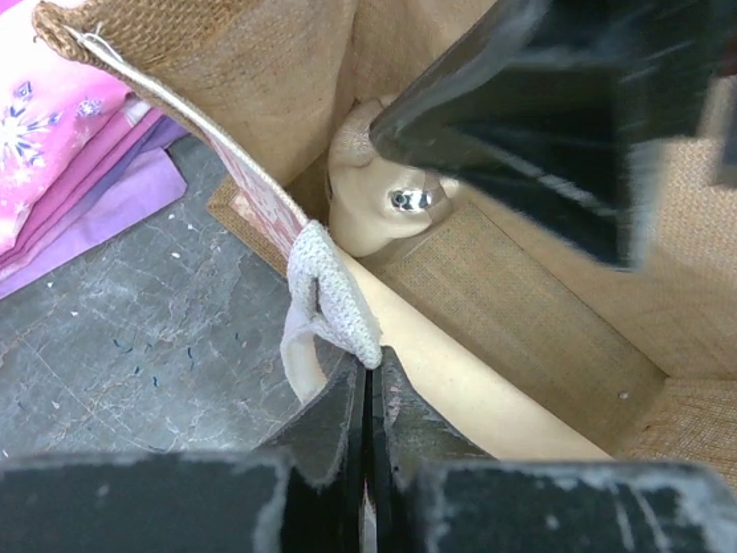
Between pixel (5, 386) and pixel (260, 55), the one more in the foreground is pixel (260, 55).
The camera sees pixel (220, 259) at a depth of 35 cm.
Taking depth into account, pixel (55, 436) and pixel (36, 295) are 9 cm apart.
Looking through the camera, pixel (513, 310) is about 37 cm away.
